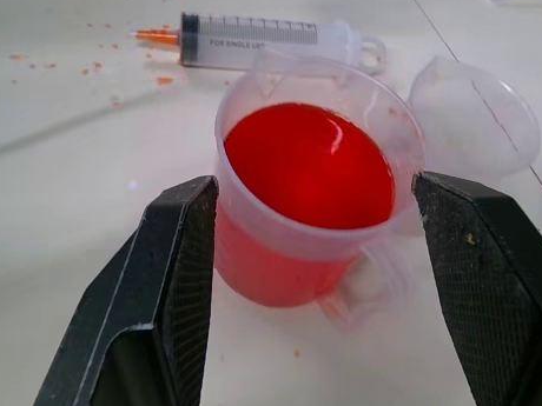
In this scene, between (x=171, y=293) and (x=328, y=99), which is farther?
(x=328, y=99)

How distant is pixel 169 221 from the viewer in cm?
7.4

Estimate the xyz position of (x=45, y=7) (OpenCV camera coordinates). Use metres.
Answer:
(-0.175, -0.151, 0.351)

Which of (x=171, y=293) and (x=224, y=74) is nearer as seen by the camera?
(x=171, y=293)

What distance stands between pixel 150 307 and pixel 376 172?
0.179 meters

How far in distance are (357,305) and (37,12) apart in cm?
31.5

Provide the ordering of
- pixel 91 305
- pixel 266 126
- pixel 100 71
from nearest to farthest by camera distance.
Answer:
pixel 91 305 → pixel 266 126 → pixel 100 71

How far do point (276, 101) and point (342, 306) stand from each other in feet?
0.402

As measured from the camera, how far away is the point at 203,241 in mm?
84

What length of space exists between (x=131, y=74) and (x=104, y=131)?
0.053 meters

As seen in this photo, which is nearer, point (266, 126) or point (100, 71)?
point (266, 126)

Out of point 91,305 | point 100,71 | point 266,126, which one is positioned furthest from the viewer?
point 100,71

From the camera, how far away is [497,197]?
0.077 m

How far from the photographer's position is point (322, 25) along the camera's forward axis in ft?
1.163

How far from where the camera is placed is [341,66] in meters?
0.219

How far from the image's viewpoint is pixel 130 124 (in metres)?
0.315

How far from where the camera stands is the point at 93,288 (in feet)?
0.217

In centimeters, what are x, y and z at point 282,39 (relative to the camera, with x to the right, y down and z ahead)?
(0.8, -12.0, 33.5)

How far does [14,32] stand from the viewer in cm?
33.4

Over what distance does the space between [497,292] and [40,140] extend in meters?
0.297

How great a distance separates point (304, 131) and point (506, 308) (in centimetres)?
17.2

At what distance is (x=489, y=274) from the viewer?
7.0 cm

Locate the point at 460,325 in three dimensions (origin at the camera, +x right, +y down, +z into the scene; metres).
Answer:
(0.033, 0.021, 0.082)
